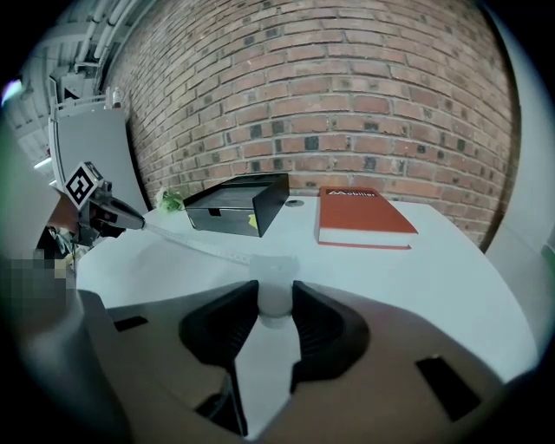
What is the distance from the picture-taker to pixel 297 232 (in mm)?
255

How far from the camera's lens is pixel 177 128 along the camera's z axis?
0.45 meters

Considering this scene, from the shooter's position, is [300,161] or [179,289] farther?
[300,161]

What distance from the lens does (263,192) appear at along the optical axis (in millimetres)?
247

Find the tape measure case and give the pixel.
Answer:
[272, 300]

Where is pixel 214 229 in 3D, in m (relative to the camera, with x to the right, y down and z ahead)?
(-0.148, 0.025, 0.284)

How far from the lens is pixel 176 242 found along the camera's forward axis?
26.2cm

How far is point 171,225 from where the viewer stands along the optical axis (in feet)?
1.15

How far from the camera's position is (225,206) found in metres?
0.25

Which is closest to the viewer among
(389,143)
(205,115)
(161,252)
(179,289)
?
(179,289)

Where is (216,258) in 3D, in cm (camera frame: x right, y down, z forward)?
(-10.8, 6.9, 20.8)

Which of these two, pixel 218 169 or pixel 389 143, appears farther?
pixel 218 169

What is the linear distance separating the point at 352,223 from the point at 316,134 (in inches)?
11.43

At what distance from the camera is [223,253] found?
213 mm

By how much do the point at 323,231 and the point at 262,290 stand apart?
138 mm

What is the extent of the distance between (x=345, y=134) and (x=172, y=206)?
67.2 cm

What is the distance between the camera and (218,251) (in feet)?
0.71

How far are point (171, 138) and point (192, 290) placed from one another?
0.73m
